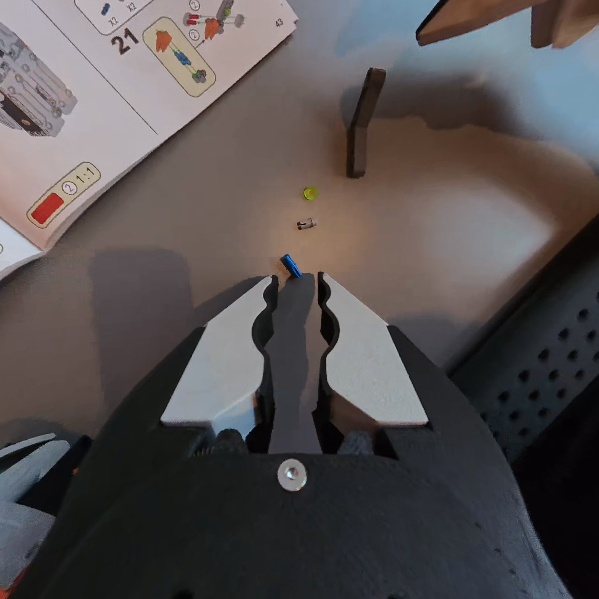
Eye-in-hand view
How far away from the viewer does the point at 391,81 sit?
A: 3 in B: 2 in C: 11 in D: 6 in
D
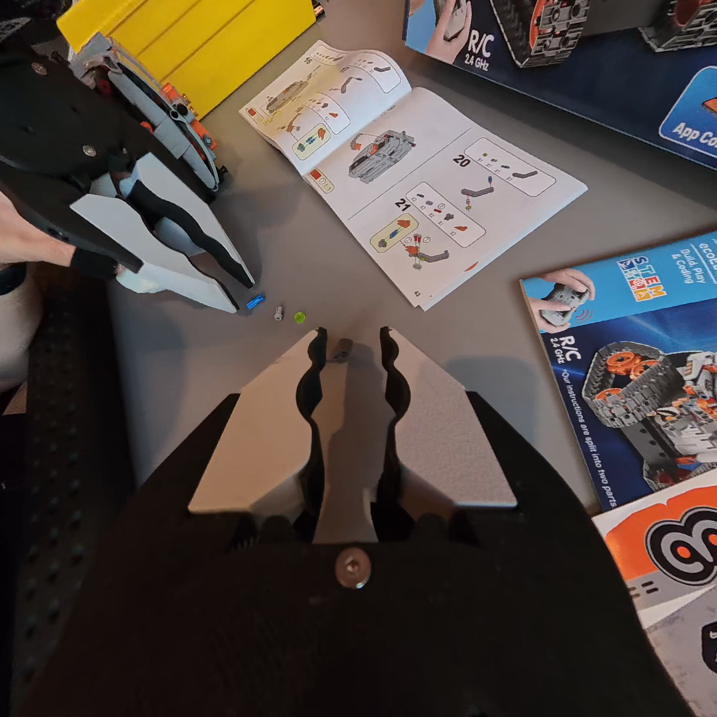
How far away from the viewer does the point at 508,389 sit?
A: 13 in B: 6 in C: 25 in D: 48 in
B
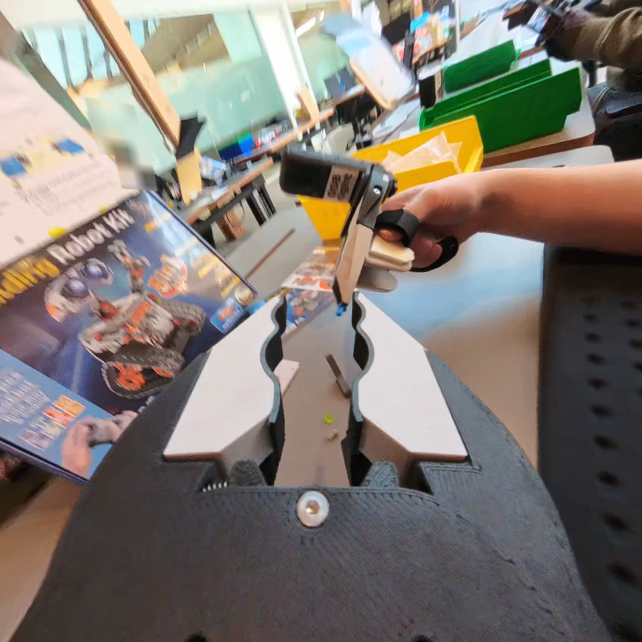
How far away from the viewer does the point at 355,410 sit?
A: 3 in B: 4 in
A
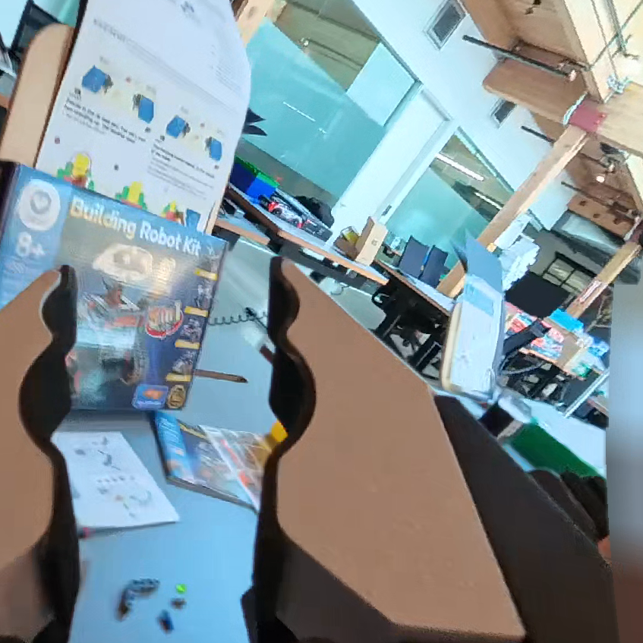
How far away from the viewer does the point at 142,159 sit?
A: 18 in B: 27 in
B
